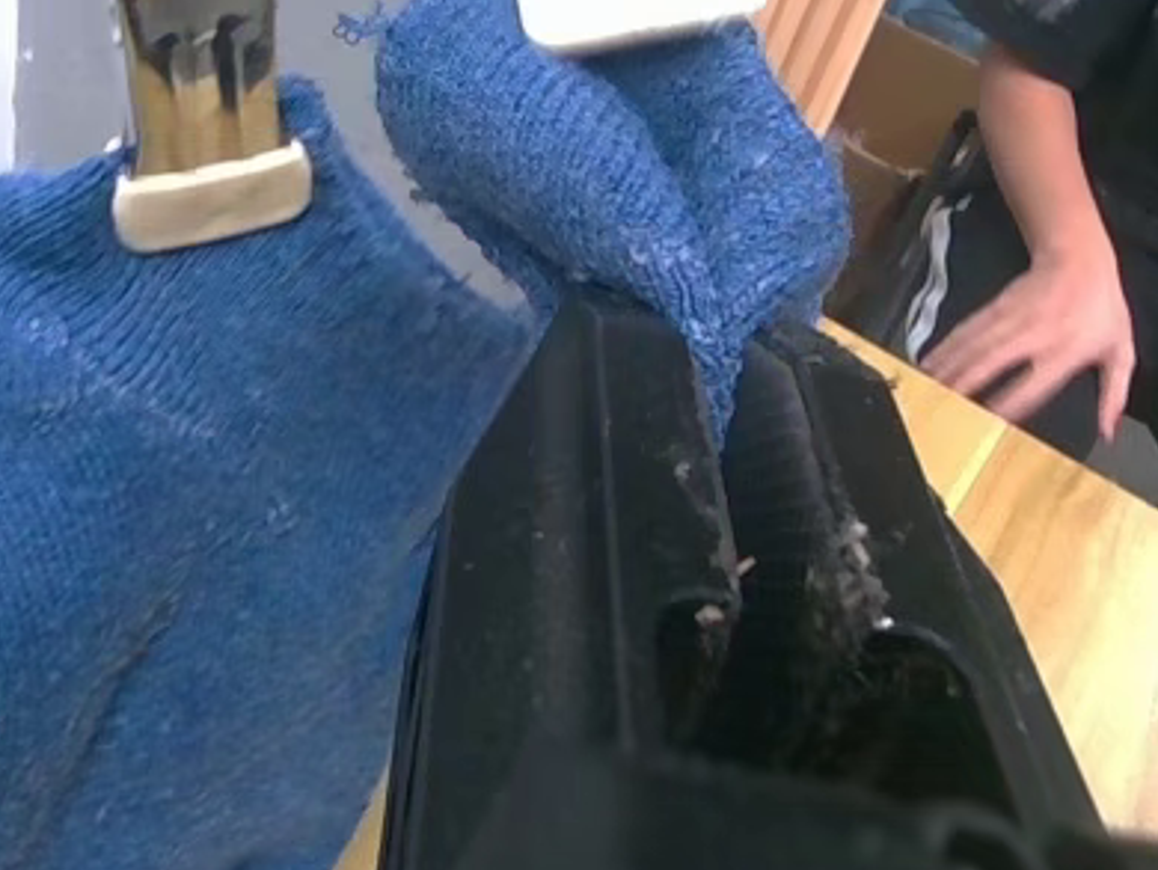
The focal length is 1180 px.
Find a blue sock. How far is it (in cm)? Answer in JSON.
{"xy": [657, 173], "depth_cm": 8.9}
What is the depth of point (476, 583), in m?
0.066
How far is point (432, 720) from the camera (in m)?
0.061
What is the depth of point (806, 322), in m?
0.097
